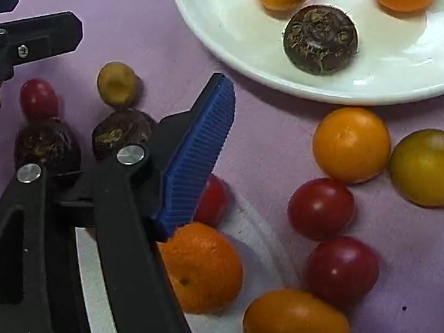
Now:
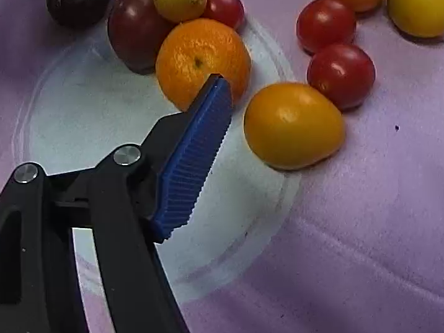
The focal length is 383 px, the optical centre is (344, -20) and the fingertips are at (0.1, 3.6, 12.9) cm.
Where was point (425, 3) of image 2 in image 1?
[432, 174]
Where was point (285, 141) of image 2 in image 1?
out of view
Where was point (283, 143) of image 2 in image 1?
out of view
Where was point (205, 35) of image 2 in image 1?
[190, 247]
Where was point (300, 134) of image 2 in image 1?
out of view
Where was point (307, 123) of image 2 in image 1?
[308, 331]
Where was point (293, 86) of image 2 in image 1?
[289, 295]
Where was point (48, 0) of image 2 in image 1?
[15, 160]
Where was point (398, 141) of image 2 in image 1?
[406, 319]
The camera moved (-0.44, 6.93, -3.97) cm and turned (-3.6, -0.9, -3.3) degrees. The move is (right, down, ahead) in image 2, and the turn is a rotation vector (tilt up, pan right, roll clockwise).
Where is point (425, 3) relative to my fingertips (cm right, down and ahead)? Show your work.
In image 1: (432, 174)
Lens distortion: too large to triangulate
Estimated depth ≈ 19.6 cm
Right of the camera = (x − centre x) × depth / focal length = (425 − 344) × 19.6 / 383 = 4.1 cm
Down from the camera = (y − centre y) × depth / focal length = (3 − (-20)) × 19.6 / 383 = 1.2 cm
From the fingertips = (right, down, depth) − fingertips = (4.1, 1.2, 19.6) − (0.1, 3.6, 12.9) = (4.0, -2.4, 6.7) cm
Between the fingers? no
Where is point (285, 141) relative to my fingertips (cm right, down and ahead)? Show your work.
In image 1: out of view, so can't triangulate
Estimated depth ≈ 13.8 cm
Right of the camera ≈ -2.3 cm
Down from the camera ≈ 6.2 cm
From the fingertips = (right, down, depth) − fingertips = (-2.3, 6.2, 13.8) − (0.1, 3.6, 12.9) = (-2.4, 2.6, 0.9) cm
Between the fingers? no
